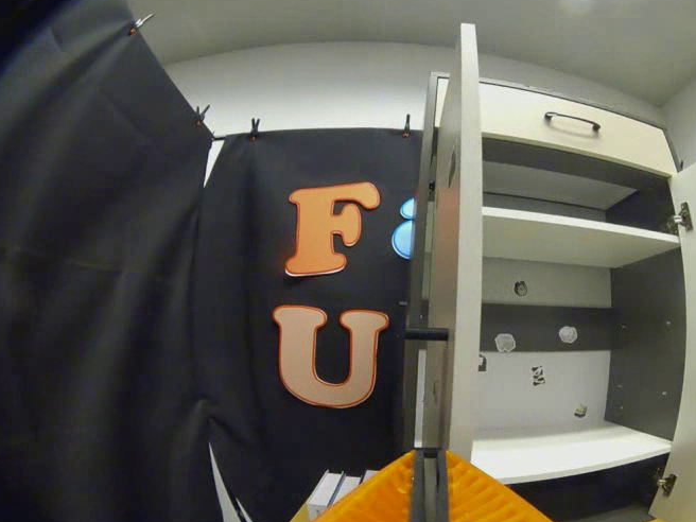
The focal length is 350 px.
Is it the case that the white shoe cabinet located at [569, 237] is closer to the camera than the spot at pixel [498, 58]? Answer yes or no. Yes
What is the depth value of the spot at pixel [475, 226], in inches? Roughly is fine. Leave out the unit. 6
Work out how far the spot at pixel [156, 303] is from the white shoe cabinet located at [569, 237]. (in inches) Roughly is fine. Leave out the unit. 39
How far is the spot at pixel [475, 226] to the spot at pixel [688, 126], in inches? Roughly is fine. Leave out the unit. 96
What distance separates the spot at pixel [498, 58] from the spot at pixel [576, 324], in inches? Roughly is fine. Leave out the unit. 75
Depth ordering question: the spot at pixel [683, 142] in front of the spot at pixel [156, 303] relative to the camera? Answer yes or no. No
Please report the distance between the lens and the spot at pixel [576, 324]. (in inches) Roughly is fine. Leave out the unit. 27
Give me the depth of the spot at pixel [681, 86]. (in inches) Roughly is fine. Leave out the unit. 43
